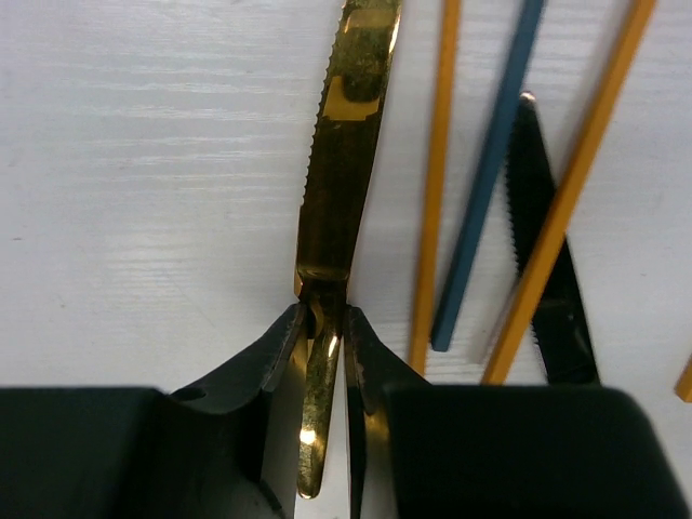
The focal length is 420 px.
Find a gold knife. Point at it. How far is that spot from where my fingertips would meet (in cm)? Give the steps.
Where the fingertips would meet: at (326, 314), depth ≈ 14.9 cm
Gold knife: at (351, 105), depth ≈ 11.5 cm
Forward = object depth - fingertip depth = 11.5 - 14.9 = -3.4 cm
Right of the fingertips ≈ 0.8 cm
Down from the fingertips ≈ -6.1 cm
Distance = √(forward² + right² + down²) = √((-3.4)² + 0.8² + (-6.1)²) = 7.0 cm
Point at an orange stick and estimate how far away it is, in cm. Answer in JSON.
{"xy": [551, 238], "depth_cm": 13.5}
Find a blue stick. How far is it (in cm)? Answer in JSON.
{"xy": [495, 143], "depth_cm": 12.3}
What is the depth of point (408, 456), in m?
0.03
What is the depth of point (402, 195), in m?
0.13
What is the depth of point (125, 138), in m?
0.12
